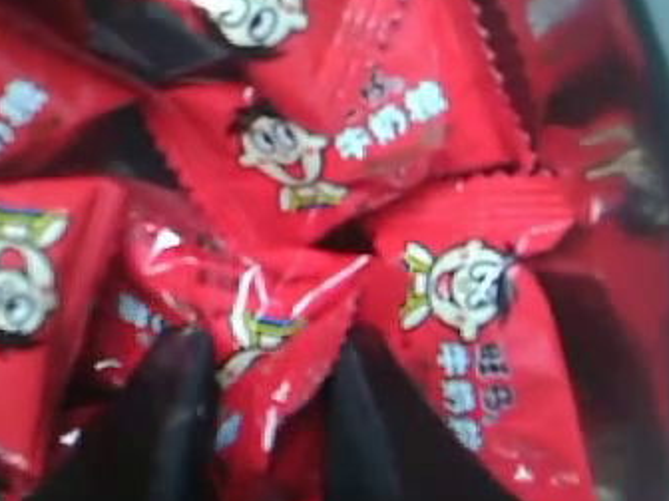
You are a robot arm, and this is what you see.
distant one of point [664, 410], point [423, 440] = point [664, 410]
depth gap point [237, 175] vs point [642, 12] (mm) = 24
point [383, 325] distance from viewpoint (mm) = 120
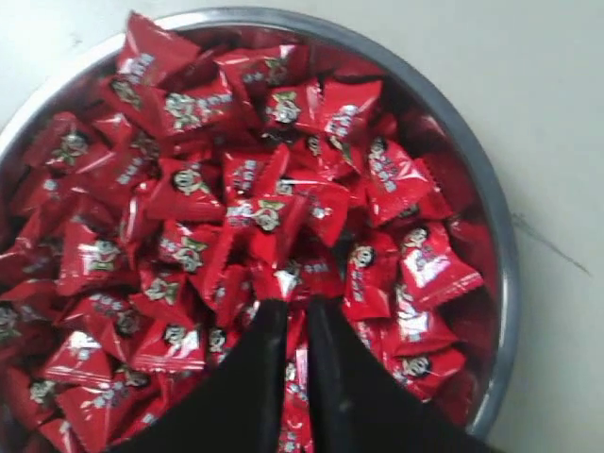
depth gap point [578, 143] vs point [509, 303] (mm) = 40
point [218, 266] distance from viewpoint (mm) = 191
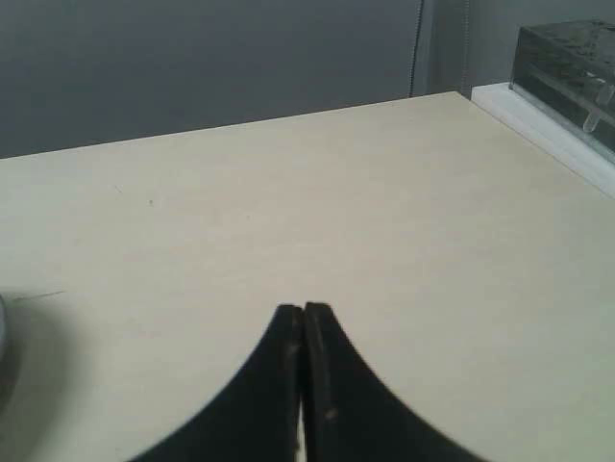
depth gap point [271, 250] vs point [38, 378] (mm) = 97
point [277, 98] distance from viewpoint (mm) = 844
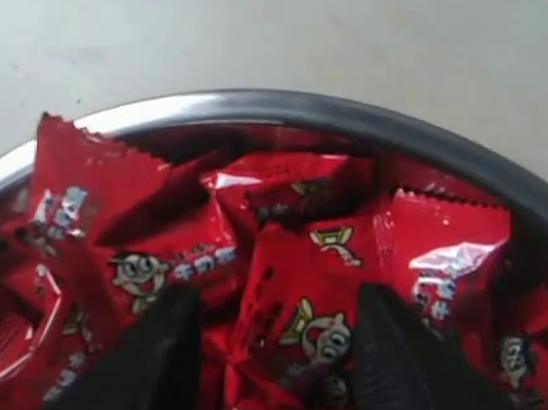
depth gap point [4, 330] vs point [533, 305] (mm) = 23
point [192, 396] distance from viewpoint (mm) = 112
